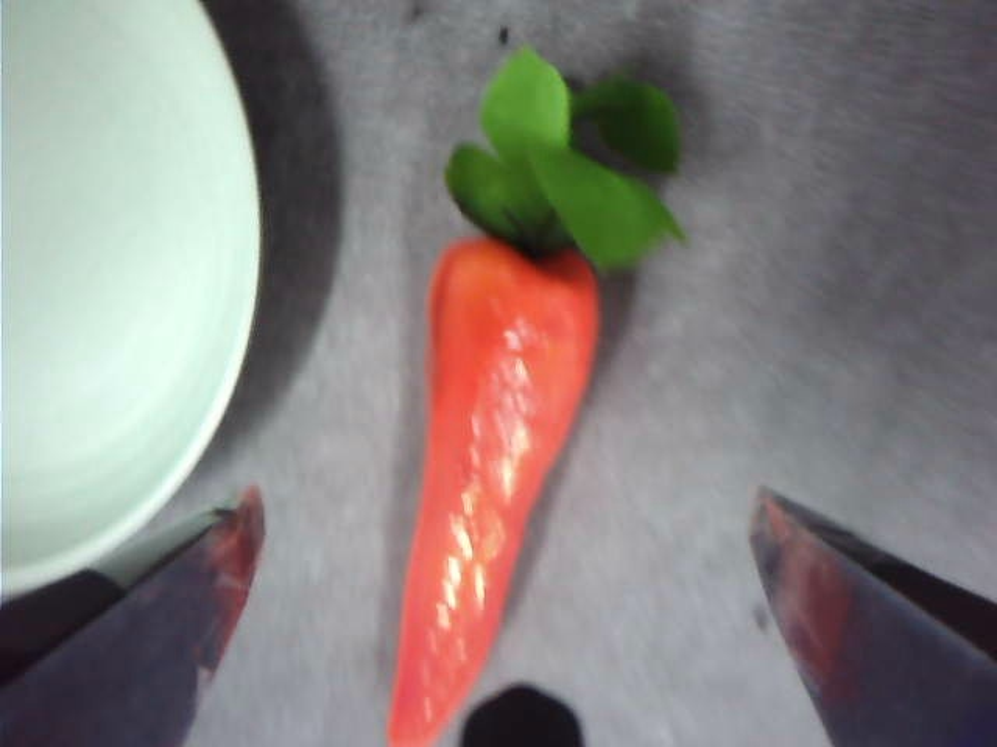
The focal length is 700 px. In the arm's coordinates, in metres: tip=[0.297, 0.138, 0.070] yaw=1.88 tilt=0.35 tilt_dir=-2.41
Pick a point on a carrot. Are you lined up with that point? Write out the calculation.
Carrot: pixel (499, 419)
Spot straight below the gripper: (531, 472)
Offset right in the image ≈ -0.007 m
Offset up in the image ≈ 0.014 m
Image right, in the arm's axes = (cos(yaw), sin(yaw)) = (cos(1.88), sin(1.88)) = (-0.304, 0.953)
Image up, in the arm's axes = (-sin(yaw), cos(yaw)) = (-0.953, -0.304)
Move = offset right × image right + offset up × image up = -0.007 × (-0.304, 0.953) + 0.014 × (-0.953, -0.304) = (-0.011, -0.011) m
Goal = tip + move = (0.297, 0.138) + (-0.011, -0.011) = (0.286, 0.127) m
Distance to move = √((-0.011)² + (-0.011)²) = 0.016 m
Lined up (within 0.02 m)? 0.016 < 0.02, so yes
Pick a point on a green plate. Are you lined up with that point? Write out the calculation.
Green plate: pixel (109, 280)
Spot straight below the gripper: (531, 472)
Offset right in the image ≈ -0.130 m
Offset up in the image ≈ 0.048 m
Image right, in the arm's axes = (cos(yaw), sin(yaw)) = (cos(1.88), sin(1.88)) = (-0.304, 0.953)
Image up, in the arm's axes = (-sin(yaw), cos(yaw)) = (-0.953, -0.304)
Move = offset right × image right + offset up × image up = -0.130 × (-0.304, 0.953) + 0.048 × (-0.953, -0.304) = (-0.006, -0.138) m
Goal = tip + move = (0.297, 0.138) + (-0.006, -0.138) = (0.291, 0.000) m
Distance to move = √((-0.006)² + (-0.138)²) = 0.138 m
Lined up (within 0.02 m)? 0.138 ≥ 0.02, so no
